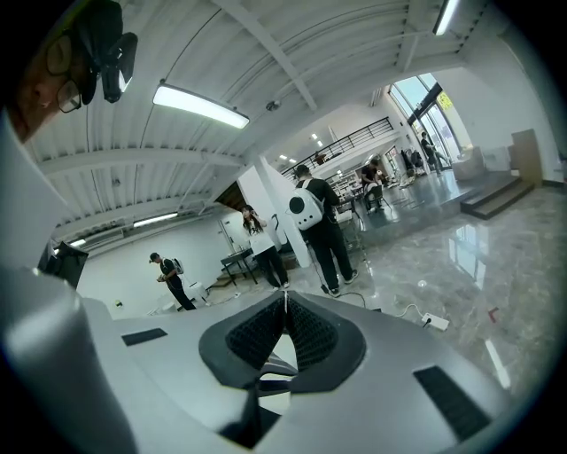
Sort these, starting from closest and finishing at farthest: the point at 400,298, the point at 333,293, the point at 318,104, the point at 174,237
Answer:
the point at 400,298
the point at 333,293
the point at 318,104
the point at 174,237

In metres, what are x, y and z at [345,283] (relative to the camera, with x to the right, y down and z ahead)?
(0.853, 0.799, 1.692)

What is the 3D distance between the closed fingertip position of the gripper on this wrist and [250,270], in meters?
3.42

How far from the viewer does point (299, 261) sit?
9.613 ft

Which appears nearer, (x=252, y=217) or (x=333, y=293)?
(x=333, y=293)

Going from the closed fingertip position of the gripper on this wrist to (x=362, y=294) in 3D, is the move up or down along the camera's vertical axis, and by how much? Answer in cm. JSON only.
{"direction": "down", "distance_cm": 76.2}

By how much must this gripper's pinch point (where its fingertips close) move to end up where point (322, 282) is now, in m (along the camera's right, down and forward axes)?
(0.620, 0.855, 1.912)

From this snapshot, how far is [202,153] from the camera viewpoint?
6.433 ft

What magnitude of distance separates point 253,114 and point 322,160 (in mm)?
5905

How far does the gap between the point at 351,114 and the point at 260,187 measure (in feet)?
20.76

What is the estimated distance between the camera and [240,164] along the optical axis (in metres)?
2.72

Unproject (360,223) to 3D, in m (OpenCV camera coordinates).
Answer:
(1.784, -0.072, 2.929)

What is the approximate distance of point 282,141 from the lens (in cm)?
240.0

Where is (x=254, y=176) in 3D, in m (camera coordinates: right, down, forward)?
(-0.821, -1.367, 3.487)

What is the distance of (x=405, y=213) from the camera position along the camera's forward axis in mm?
2157

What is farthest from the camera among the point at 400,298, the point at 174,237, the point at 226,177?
the point at 174,237

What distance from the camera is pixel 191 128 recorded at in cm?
138.7

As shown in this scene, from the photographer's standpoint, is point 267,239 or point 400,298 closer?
point 400,298

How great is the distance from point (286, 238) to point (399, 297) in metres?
2.78

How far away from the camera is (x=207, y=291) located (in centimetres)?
387.4

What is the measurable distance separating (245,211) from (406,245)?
2692 mm

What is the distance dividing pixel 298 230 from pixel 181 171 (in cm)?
267.8

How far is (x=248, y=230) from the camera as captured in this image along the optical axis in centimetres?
220.6

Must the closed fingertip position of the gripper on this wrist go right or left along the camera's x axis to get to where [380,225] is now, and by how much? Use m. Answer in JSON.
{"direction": "right", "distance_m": 1.863}

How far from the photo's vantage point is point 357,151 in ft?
19.14

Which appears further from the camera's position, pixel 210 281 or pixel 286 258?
pixel 210 281

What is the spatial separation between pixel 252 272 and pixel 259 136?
11.076 ft
